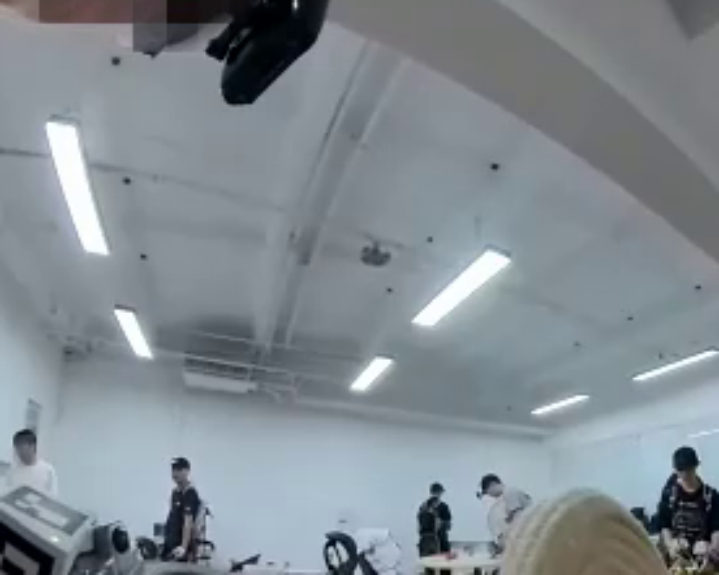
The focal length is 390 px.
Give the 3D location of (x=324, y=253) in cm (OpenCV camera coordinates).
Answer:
(-35.0, -33.6, 427.4)

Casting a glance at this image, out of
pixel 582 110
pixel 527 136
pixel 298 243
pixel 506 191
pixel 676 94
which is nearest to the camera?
pixel 582 110

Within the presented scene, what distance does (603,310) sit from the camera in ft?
14.596

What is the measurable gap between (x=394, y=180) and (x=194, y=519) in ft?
13.221

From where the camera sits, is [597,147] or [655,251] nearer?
[597,147]

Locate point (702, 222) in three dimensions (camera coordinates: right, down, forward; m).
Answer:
(1.125, -0.317, 1.052)

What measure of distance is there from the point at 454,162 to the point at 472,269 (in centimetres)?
94.1

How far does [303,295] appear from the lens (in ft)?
15.835

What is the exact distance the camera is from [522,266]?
4.075 meters

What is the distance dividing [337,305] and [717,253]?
430.2cm

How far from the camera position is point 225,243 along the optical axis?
4109mm

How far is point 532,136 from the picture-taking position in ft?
9.206

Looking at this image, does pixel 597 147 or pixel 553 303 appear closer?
pixel 597 147

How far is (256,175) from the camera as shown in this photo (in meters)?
3.295

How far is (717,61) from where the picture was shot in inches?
73.16

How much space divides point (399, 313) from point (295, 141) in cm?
270.3

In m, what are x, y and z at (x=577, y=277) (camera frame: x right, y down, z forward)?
(2.349, -0.225, 4.008)

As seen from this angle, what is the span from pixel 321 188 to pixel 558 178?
1879 millimetres

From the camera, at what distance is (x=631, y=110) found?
85.5cm

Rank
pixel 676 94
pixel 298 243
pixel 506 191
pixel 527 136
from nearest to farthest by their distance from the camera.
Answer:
pixel 676 94, pixel 527 136, pixel 506 191, pixel 298 243

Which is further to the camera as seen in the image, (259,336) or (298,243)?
(259,336)

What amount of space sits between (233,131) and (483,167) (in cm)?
183.8

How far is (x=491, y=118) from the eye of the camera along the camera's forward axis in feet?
9.067
